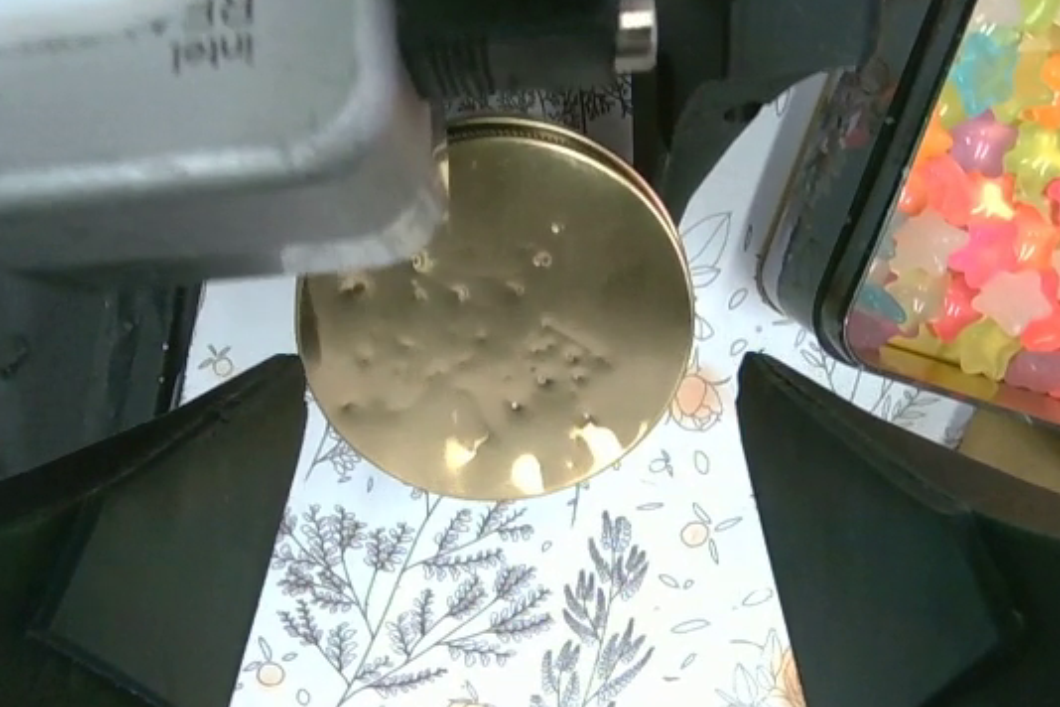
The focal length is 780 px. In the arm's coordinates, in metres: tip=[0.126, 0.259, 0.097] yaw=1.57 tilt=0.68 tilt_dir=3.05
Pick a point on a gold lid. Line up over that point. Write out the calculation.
Gold lid: pixel (499, 364)
Spot straight below the gripper: (517, 351)
Error right in the image ≈ -0.004 m
Error up in the image ≈ -0.003 m
Image right, in the arm's axes = (cos(yaw), sin(yaw)) = (cos(1.57), sin(1.57)) = (0.001, 1.000)
Image up, in the arm's axes = (-sin(yaw), cos(yaw)) = (-1.000, 0.001)
Move = error right · image right + error up · image up = -0.004 · (0.001, 1.000) + (-0.003) · (-1.000, 0.001) = (0.003, -0.004) m
New position = tip + move = (0.126, 0.259) + (0.003, -0.004) = (0.129, 0.255) m
Length of the move = √(0.003² + (-0.004)²) = 0.005 m
Lined up already (within 0.02 m)? 0.005 < 0.02, so yes
